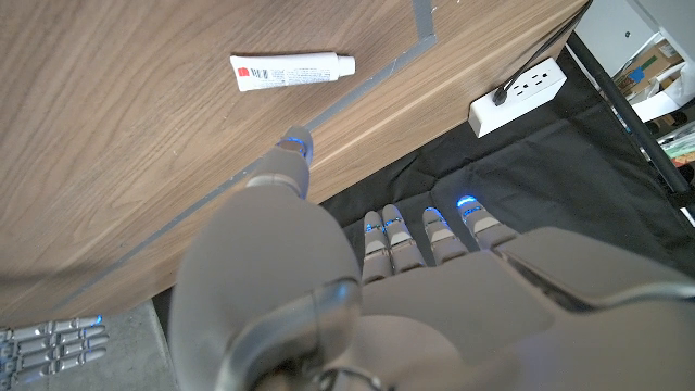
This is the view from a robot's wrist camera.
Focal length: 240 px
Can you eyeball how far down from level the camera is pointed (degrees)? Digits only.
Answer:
19
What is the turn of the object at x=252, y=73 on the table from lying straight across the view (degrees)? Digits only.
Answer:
4
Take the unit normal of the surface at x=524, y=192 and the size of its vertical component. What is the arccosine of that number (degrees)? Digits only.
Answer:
87
